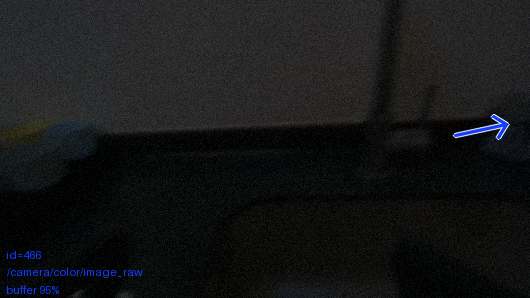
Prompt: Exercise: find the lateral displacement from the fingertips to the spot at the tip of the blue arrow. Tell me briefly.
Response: 13 inches right, approximately.

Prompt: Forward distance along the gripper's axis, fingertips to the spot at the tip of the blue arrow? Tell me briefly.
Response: Looks like 11 inches.

